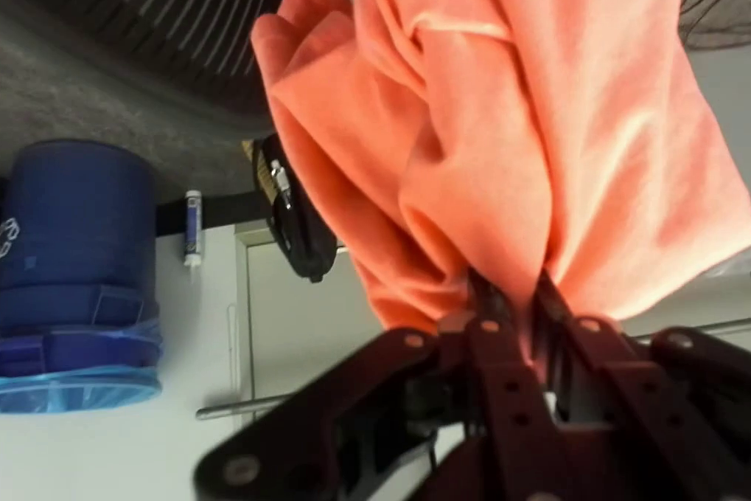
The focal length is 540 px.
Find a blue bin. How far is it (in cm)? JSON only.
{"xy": [74, 265], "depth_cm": 178.6}
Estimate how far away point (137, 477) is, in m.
1.972
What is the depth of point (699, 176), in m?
0.181
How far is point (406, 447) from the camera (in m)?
0.120
